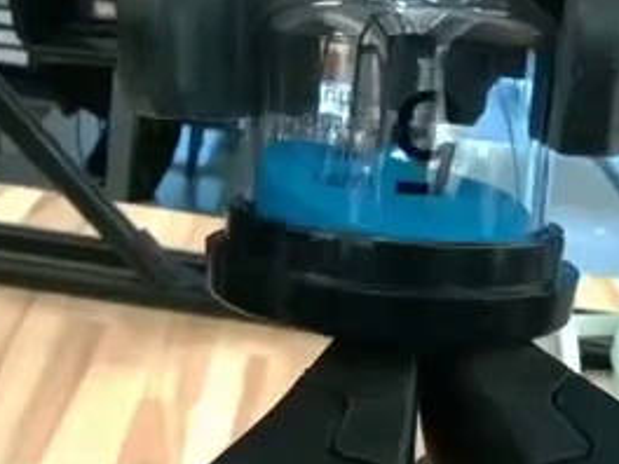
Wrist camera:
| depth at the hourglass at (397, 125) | 0.085 meters |
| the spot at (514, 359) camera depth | 0.078 meters |
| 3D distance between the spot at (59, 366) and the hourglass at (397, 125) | 0.543 meters |
